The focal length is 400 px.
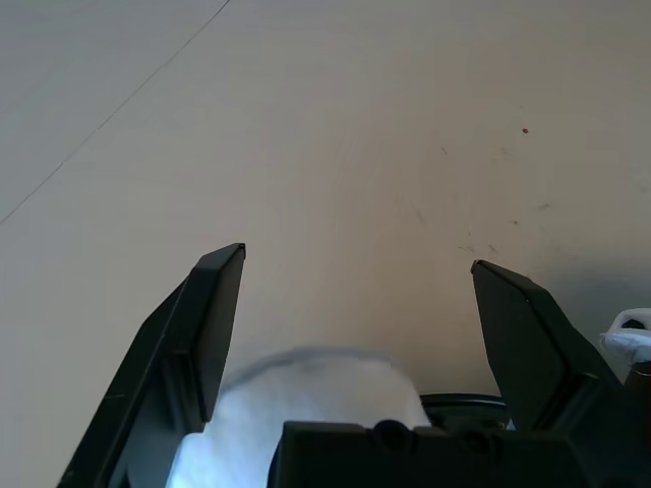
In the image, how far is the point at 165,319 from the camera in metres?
0.087

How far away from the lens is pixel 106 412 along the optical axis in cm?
6.7
